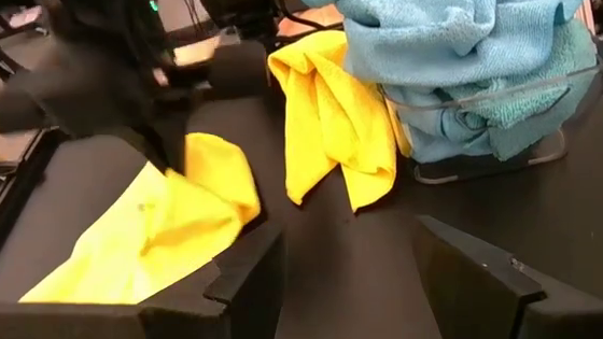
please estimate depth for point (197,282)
About 6.6 centimetres.

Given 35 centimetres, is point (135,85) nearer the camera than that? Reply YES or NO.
YES.

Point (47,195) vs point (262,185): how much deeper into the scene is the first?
About 9.9 centimetres.

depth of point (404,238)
About 29.4 centimetres.

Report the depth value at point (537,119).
About 25.3 centimetres.

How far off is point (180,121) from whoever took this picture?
About 26.7 centimetres.

